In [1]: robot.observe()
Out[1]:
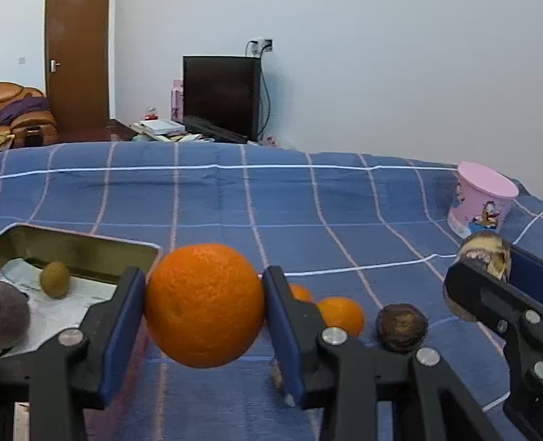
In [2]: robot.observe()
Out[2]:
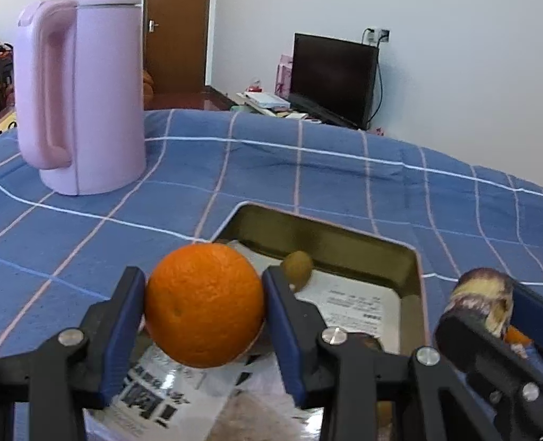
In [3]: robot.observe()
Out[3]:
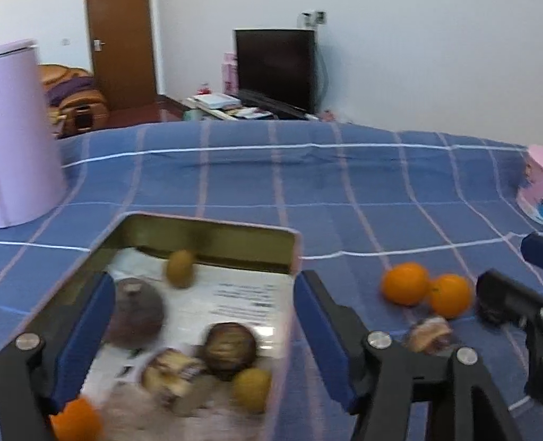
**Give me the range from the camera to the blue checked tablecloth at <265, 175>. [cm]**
39.6 cm

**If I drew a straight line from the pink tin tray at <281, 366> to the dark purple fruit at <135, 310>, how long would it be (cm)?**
9.1 cm

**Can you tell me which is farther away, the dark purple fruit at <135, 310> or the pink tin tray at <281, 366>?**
the dark purple fruit

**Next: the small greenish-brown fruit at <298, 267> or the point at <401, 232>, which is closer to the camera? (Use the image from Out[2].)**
the small greenish-brown fruit at <298, 267>

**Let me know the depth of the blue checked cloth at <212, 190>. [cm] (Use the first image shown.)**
39.2 cm

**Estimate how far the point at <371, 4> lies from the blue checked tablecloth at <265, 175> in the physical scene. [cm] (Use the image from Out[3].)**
132.6 cm

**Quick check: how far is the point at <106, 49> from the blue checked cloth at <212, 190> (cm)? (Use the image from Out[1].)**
430.5 cm

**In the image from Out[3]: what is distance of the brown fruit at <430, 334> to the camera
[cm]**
18.5 cm

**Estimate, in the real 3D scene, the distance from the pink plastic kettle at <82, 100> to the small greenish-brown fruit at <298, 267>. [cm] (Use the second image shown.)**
25.0 cm

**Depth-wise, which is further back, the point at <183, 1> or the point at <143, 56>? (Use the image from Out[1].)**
the point at <143, 56>

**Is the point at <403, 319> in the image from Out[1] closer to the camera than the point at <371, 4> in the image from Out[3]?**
yep

